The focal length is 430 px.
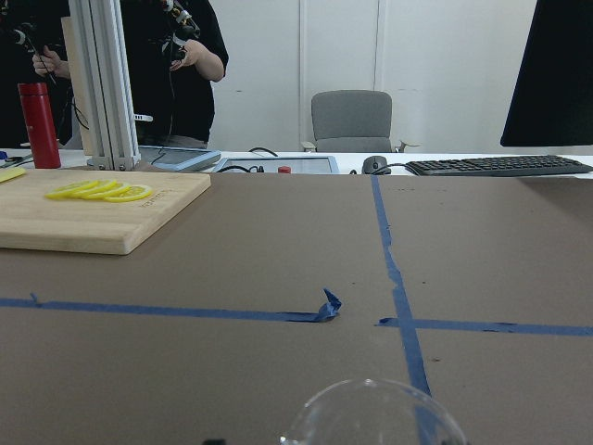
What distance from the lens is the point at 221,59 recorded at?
5.569 feet

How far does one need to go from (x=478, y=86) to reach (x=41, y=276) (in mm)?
2510

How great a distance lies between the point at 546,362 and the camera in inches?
9.82

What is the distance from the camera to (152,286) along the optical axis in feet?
1.111

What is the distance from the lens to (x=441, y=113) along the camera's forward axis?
8.076 ft

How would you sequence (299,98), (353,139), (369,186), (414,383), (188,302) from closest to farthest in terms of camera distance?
1. (414,383)
2. (188,302)
3. (369,186)
4. (353,139)
5. (299,98)

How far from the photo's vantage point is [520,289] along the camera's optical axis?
329mm

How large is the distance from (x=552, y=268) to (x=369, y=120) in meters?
2.035

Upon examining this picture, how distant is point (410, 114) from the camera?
2.474m

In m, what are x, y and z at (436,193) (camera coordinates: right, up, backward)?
(0.185, 0.037, -0.571)

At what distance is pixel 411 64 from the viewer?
2.377 m

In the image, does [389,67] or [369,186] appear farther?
[389,67]

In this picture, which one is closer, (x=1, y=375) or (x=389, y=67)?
(x=1, y=375)

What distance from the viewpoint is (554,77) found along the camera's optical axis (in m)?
0.643

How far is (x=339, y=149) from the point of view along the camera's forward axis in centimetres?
224.9

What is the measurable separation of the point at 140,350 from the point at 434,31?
2.473 metres

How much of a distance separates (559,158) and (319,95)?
1.345 meters

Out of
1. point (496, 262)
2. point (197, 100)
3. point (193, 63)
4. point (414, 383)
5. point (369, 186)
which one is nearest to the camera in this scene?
point (414, 383)

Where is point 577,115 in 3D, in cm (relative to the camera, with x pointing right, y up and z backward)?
(44.7, 16.9, -68.1)

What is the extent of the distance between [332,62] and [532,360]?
2362 mm

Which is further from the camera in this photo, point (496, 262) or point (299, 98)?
point (299, 98)

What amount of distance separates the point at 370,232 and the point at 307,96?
2166 millimetres

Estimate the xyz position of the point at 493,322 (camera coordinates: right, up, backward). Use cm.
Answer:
(13.2, -6.8, -28.9)
